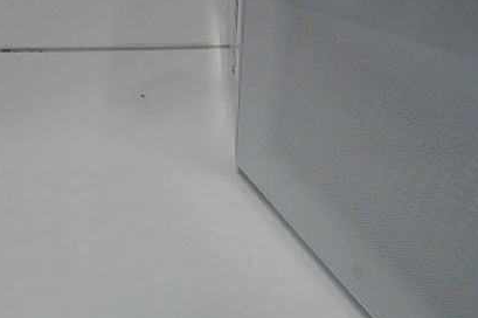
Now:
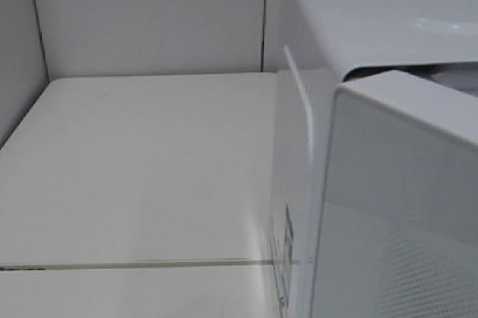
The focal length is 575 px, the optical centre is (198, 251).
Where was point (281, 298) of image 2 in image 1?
[233, 67]
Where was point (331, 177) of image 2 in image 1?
out of view
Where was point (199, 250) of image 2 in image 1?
[170, 37]
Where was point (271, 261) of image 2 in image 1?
[228, 45]
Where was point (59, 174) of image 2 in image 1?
out of view
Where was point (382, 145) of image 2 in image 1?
out of view
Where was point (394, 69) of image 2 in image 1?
out of view
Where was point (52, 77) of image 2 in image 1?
out of view
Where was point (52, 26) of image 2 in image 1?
out of view
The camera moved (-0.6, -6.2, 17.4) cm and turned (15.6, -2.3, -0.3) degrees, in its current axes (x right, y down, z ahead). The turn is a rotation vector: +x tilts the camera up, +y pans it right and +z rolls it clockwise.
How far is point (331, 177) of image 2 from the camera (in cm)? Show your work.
Match in image 1: out of view, so can't triangulate
Depth by eye ≈ 25.7 cm
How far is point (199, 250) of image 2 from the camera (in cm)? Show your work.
Match in image 1: (170, 37)
Lens distortion: small
Without the rotation = (170, 37) rotated by (-15.6, 2.3, 0.3) degrees = (195, 203)
Shift in y = 203 - 250 = -47 px
Pixels from centre = 203 - 251 = -48 px
Depth = (focal length · move down - pixels from centre · move ahead) / shift = (575 · (-6.2) - (-48) · 17.4) / (-47) = (-3565 - (-835.2)) / (-47) = -2729.8 / (-47) = 58.1 cm
